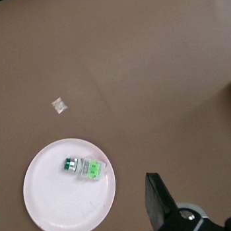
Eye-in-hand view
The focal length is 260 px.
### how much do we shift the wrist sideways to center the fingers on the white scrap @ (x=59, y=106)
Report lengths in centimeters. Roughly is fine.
My estimate is 5 centimeters left.

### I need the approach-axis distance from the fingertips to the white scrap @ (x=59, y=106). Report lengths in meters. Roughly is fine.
Around 0.40 meters to go.

